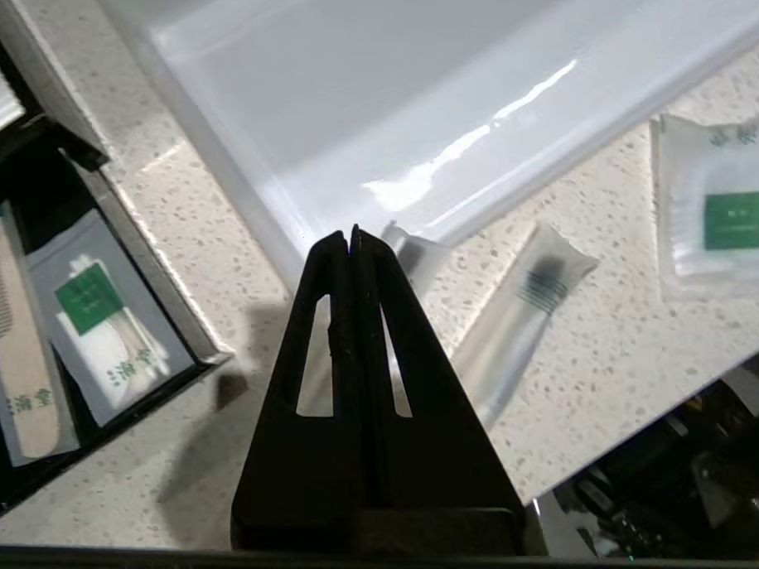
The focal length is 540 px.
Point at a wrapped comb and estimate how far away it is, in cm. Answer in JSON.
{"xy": [6, 328], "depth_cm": 28.7}
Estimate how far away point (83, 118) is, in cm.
31.7
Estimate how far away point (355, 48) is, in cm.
45.4
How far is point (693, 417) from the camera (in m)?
0.912
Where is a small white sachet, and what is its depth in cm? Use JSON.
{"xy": [732, 213], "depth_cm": 26.6}
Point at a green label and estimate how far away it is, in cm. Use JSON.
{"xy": [88, 297], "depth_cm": 28.3}
